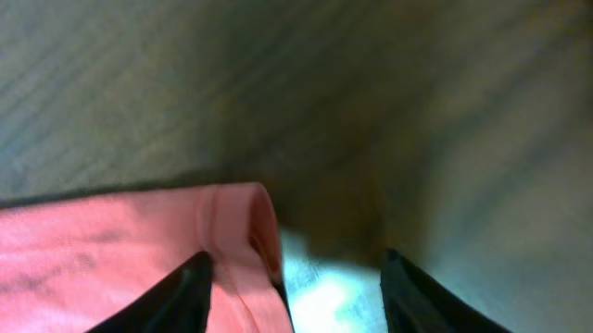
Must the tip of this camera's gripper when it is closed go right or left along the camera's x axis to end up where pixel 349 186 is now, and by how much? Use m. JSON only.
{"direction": "right", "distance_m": 0.018}

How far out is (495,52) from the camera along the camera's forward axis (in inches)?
3.29

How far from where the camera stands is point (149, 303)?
62 millimetres

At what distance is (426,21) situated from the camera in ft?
0.280

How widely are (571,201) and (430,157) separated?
0.041 meters

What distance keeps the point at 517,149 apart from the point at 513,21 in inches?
1.40

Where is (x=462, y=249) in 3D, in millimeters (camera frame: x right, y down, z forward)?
(53, 26, 93)

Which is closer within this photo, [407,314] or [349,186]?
[407,314]

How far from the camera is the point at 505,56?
0.083 meters

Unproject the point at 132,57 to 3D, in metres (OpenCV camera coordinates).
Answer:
(-0.055, -0.037, 0.101)

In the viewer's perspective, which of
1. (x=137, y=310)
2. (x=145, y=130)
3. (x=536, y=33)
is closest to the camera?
(x=137, y=310)

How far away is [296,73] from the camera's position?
0.308 feet

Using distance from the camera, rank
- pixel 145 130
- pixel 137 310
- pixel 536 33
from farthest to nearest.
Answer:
pixel 145 130, pixel 536 33, pixel 137 310

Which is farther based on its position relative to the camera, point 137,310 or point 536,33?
point 536,33

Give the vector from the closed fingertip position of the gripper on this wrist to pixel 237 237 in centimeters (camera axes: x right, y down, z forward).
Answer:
(-1.9, -1.0, 0.7)

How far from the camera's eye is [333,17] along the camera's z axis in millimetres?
89

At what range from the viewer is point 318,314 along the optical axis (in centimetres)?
10.5

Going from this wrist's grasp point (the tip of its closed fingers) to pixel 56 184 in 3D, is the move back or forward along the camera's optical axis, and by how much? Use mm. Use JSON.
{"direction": "forward", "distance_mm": 20}

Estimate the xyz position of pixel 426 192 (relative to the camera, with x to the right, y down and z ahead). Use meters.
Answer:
(0.041, 0.009, 0.093)

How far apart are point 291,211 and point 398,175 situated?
0.120ft

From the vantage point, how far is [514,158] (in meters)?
0.087

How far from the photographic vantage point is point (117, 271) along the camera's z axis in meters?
0.114

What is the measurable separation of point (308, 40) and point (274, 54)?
0.011 meters

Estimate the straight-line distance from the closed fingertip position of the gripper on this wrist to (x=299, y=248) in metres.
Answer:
0.010

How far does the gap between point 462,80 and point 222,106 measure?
0.241 feet

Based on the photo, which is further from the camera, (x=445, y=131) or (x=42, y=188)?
(x=42, y=188)

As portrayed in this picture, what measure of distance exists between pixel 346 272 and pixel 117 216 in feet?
0.282
